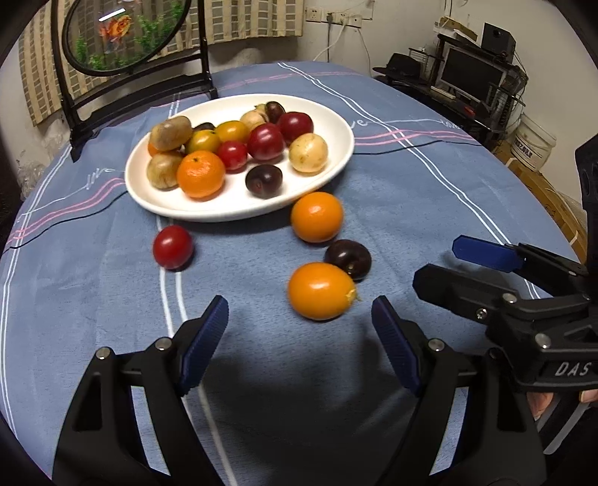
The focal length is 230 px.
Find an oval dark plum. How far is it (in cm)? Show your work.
Position in the image: (350, 255)
Edges: (330, 244), (369, 269)
Apparent span = sqrt((369 - 330)**2 + (269 - 244)**2) = 46 px
Actual span ~ 3.0 cm
Depth = focal length * actual span / apparent span = 230 * 3.0 / 46 = 15.0 cm
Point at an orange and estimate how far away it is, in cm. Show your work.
Position in the image: (316, 217)
Edges: (290, 217), (343, 217)
Apparent span = 343 - 290 = 53 px
Actual span ~ 3.7 cm
Depth = focal length * actual span / apparent span = 230 * 3.7 / 53 = 16.1 cm
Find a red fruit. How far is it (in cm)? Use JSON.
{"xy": [173, 243], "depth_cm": 14.3}
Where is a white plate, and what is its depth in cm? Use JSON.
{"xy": [333, 127], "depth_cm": 25.4}
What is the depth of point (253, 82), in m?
0.43
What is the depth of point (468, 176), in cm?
24.5
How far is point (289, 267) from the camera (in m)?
0.16
